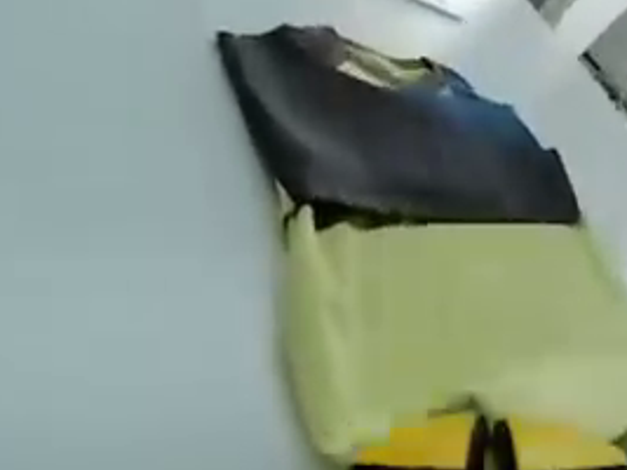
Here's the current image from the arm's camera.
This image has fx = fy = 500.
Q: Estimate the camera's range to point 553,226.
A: 15.9 in
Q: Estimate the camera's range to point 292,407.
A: 8.2 in
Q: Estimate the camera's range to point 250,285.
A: 9.3 in
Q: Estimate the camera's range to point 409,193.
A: 12.7 in
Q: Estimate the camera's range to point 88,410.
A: 6.6 in
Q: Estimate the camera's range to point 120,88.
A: 10.6 in
